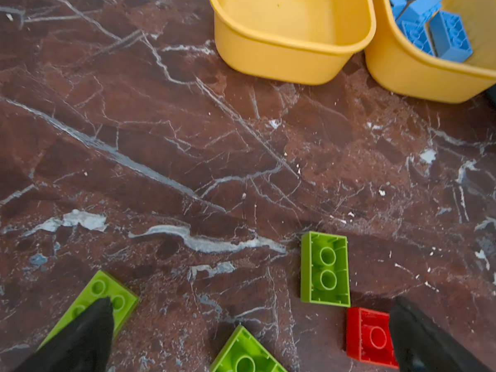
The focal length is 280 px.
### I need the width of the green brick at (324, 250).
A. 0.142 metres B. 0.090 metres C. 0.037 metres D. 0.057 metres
C.

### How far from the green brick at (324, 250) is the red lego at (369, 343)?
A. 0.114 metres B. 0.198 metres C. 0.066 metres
C.

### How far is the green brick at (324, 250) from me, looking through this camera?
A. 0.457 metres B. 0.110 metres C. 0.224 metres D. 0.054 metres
C.

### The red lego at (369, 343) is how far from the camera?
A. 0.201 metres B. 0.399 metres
A.

